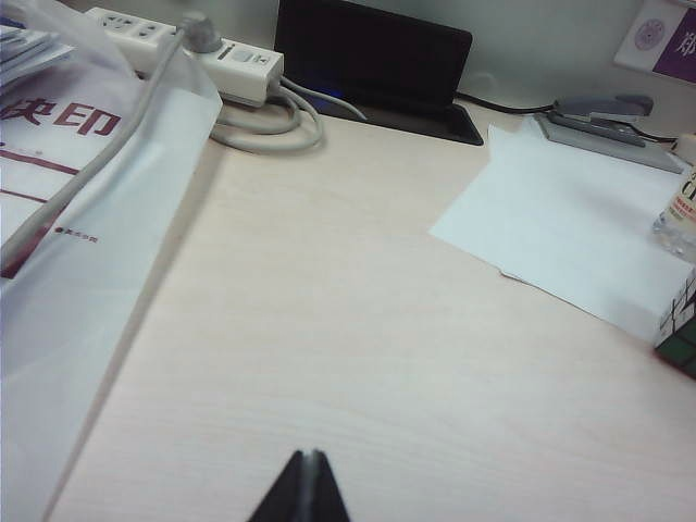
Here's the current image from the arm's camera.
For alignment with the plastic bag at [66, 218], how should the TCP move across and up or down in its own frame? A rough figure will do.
15 cm to the left; 3 cm down
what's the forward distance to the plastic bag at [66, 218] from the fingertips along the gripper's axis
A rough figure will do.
18 cm
